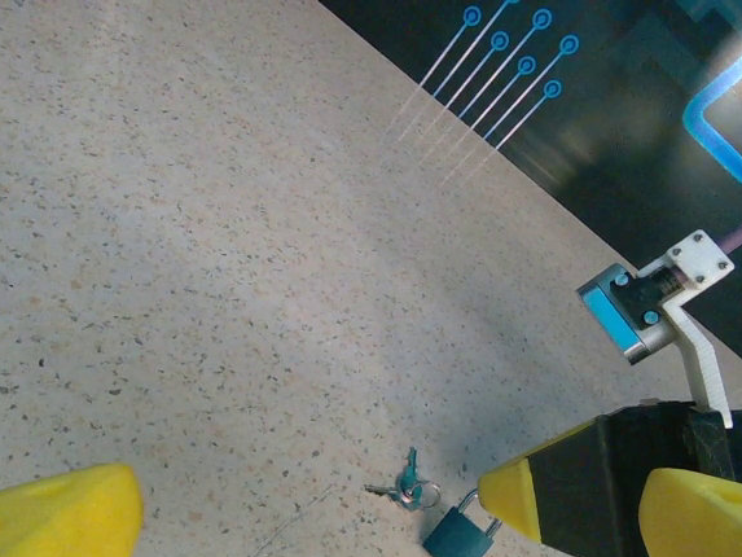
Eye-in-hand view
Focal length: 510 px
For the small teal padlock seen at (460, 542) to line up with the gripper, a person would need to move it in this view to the left.
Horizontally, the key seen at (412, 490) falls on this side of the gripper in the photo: right
